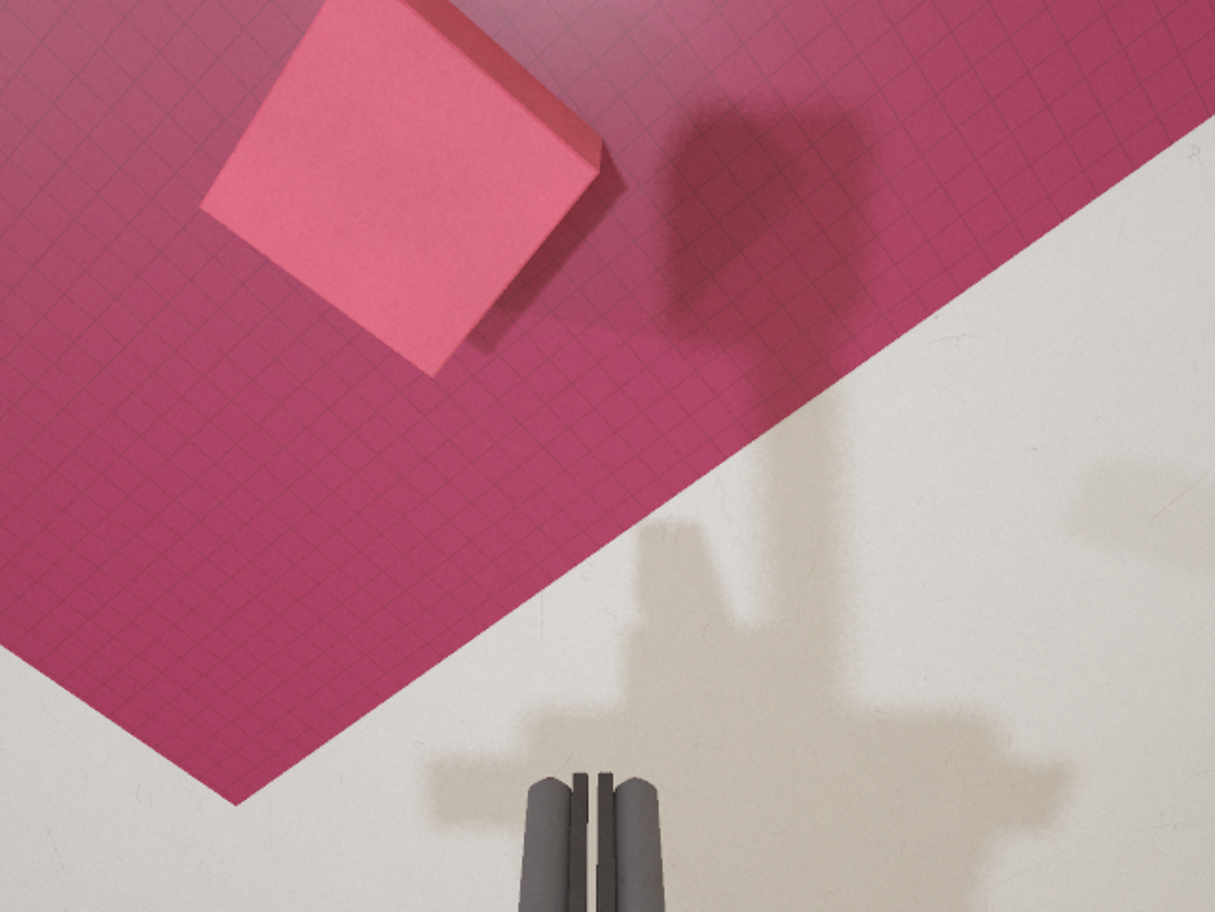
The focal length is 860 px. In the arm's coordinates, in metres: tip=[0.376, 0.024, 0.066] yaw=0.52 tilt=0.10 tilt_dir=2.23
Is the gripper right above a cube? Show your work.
Cube: pixel (405, 170)
Where the gripper would land: (602, 399)
Offset right in the picture: about -0.033 m
Offset up in the picture: about 0.063 m
Picture right, in the arm's axes = (cos(yaw), sin(yaw)) = (cos(0.52), sin(0.52)) = (0.868, 0.497)
Picture up, in the arm's axes = (-sin(yaw), cos(yaw)) = (-0.497, 0.868)
Move = offset right * picture right + offset up * picture up = -0.033 * (0.868, 0.497) + 0.063 * (-0.497, 0.868) = (-0.060, 0.038) m
New position = tip + move = (0.376, 0.024) + (-0.060, 0.038) = (0.316, 0.062) m
Distance to move = sqrt((-0.060)^2 + 0.038^2) = 0.071 m
Lined up (within 0.02 m)? 0.071 >= 0.02, so no
